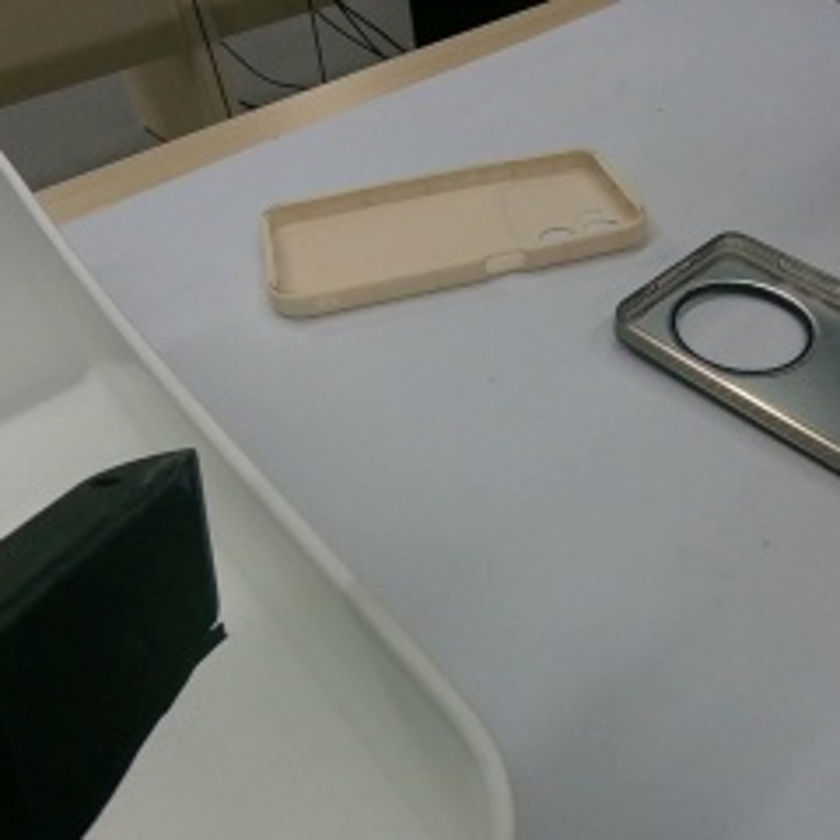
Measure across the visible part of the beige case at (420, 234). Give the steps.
Physical size ~ 17.1 cm
Edge pixels: (266, 267), (629, 191)
Apparent size = sqrt((629 - 266)**2 + (267 - 191)**2) = 371 px
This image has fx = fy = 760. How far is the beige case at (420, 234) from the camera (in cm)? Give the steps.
Depth = focal length * physical size / apparent size = 760 * 17.1 / 371 = 35.0 cm
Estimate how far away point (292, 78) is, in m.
2.13
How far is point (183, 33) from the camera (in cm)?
155.4
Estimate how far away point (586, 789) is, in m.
0.18
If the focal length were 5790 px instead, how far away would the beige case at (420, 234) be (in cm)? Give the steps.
Depth = focal length * physical size / apparent size = 5790 * 17.1 / 371 = 266.9 cm
